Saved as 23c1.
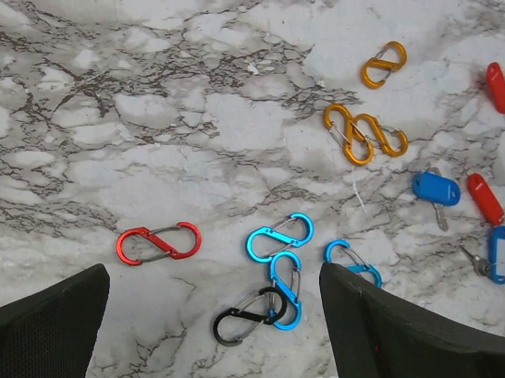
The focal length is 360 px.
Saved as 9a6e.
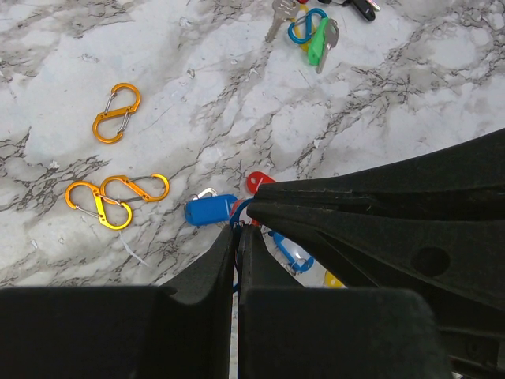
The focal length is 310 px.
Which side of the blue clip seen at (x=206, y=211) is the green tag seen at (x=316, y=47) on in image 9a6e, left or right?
right
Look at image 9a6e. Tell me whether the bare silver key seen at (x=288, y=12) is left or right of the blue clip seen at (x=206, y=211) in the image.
right
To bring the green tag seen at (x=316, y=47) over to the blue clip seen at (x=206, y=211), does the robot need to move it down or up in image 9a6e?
down
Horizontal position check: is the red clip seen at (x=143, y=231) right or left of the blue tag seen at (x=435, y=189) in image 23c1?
left
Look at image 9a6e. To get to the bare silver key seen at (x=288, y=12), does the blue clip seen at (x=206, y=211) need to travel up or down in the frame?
up
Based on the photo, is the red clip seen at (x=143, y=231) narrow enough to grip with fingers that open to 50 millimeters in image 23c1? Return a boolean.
true
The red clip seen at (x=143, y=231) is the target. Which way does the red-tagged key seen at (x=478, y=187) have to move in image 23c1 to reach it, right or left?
left
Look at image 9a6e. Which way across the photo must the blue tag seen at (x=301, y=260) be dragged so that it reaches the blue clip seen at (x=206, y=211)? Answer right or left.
left
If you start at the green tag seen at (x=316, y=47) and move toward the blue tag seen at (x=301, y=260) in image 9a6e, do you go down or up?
down
